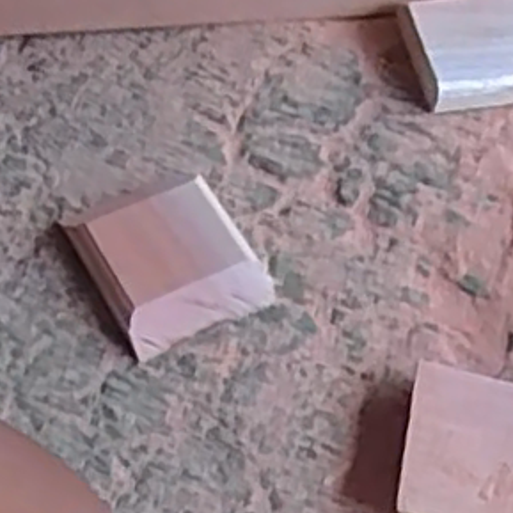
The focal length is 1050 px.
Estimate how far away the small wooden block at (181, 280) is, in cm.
76.3
